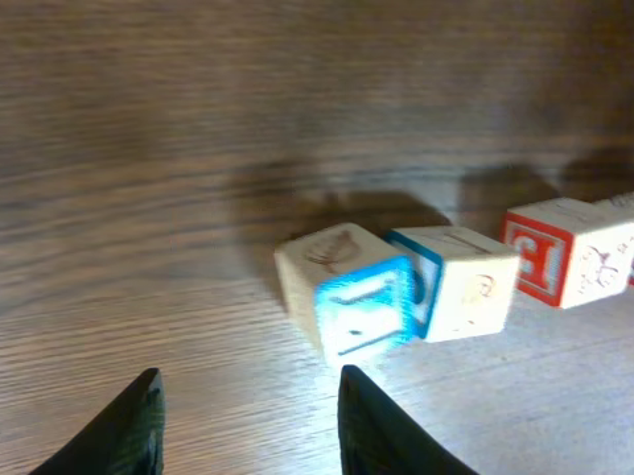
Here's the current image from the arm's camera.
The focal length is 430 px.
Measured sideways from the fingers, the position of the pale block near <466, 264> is 0.065 meters to the right.
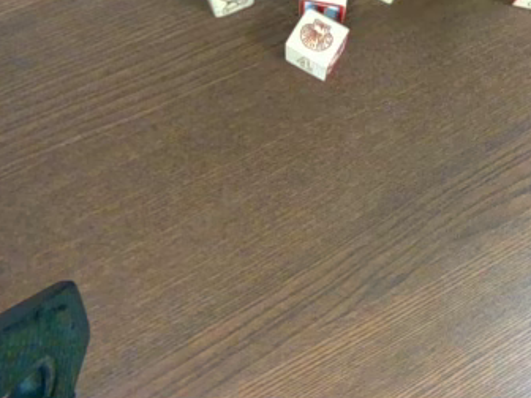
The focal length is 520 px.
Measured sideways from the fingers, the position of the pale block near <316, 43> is 0.015 meters to the left.
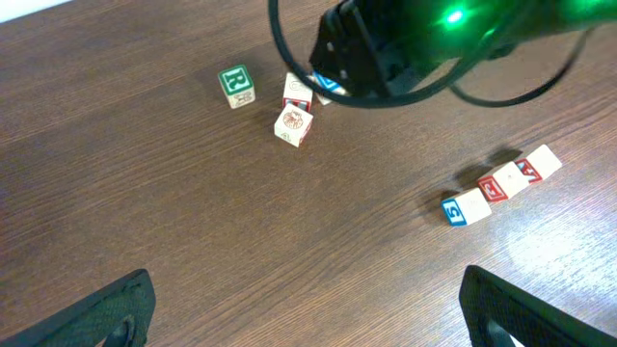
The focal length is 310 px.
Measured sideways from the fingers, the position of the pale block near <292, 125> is 0.017 meters to the left.
